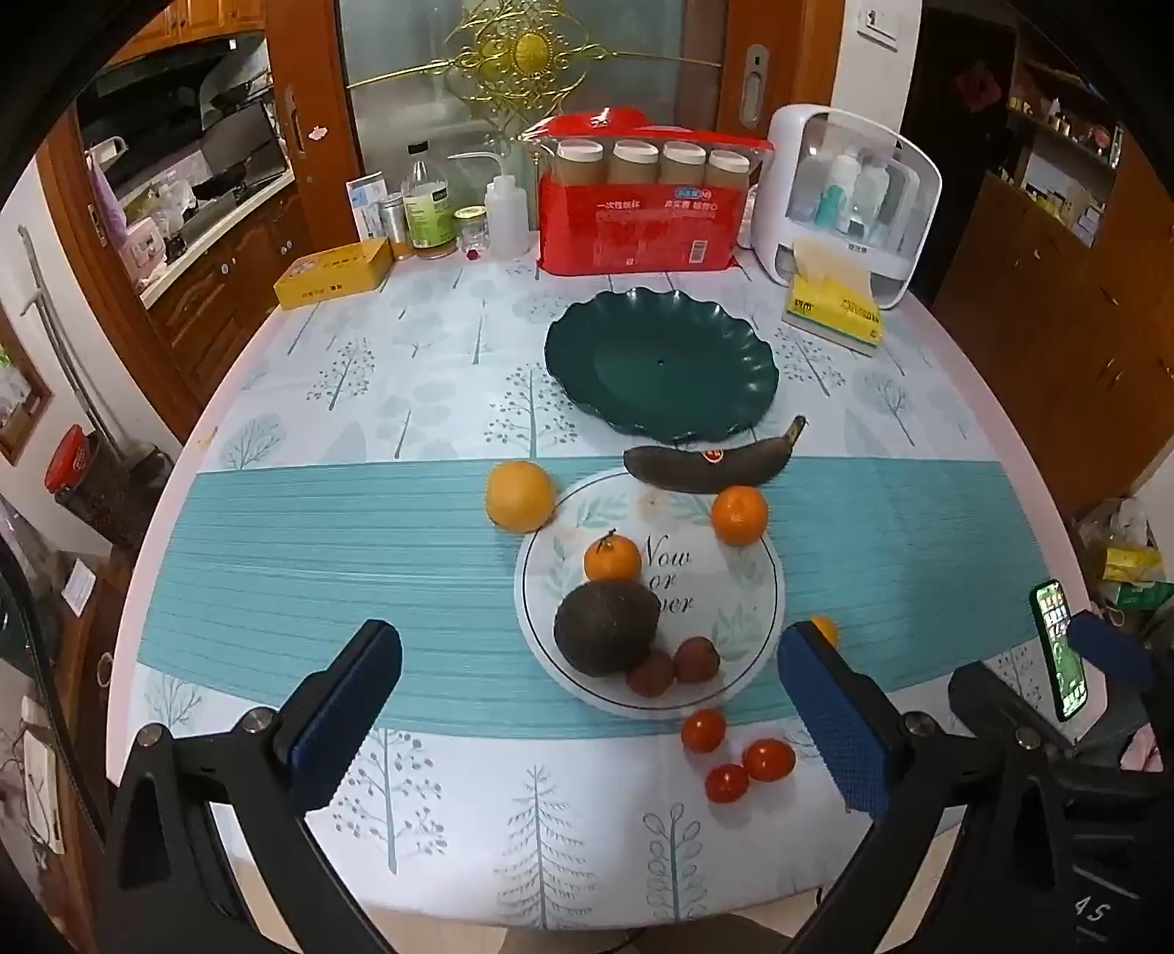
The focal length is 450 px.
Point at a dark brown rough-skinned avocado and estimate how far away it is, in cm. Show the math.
Pixel: (605, 624)
Opposite edges: (553, 627), (656, 627)
Size in the image = 656 - 553 = 103 px
True size: about 6.2 cm
Depth = focal length * true size / size in the image = 450 * 6.2 / 103 = 27.1 cm
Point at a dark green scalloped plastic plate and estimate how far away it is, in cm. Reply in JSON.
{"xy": [662, 365], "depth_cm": 44.7}
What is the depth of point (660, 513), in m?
0.356
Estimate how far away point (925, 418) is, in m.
0.431
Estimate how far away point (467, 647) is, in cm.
29.3
